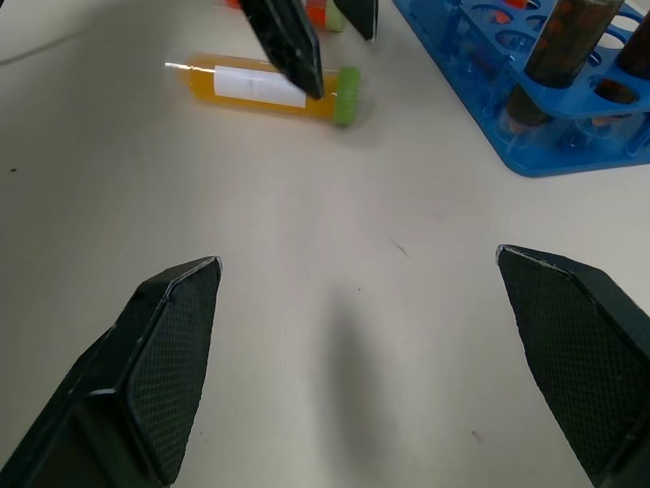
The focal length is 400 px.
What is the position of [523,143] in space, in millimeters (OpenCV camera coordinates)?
(120, -59, 236)

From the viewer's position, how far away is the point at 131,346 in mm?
60

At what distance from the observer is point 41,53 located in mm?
258

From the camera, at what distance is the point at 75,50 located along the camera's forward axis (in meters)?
0.265

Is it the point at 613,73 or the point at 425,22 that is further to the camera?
the point at 425,22

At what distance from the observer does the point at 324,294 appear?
17.2 cm

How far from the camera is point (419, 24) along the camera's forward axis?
1.031 ft

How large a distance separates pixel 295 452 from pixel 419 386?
0.051 meters

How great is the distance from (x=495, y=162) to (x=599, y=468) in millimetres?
205

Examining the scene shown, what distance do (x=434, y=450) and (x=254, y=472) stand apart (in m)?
0.061

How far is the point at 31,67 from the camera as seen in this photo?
24.8 centimetres

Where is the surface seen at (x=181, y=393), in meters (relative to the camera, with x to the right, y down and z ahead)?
(-0.025, 0.027, 0.071)

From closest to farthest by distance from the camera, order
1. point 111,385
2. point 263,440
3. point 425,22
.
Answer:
point 111,385 → point 263,440 → point 425,22

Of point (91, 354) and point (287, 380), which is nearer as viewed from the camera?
point (91, 354)

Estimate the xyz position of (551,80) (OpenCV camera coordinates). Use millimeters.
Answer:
(123, -87, 212)

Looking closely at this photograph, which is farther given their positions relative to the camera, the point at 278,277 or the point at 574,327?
the point at 278,277

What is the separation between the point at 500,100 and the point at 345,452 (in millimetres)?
214

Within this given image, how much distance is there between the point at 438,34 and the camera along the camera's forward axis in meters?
0.291

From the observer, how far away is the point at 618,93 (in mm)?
223

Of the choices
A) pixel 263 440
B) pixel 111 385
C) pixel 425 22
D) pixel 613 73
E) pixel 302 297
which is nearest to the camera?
pixel 111 385

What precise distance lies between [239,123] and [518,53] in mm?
166

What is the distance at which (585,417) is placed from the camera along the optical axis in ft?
0.224

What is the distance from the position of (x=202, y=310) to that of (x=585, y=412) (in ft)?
0.244
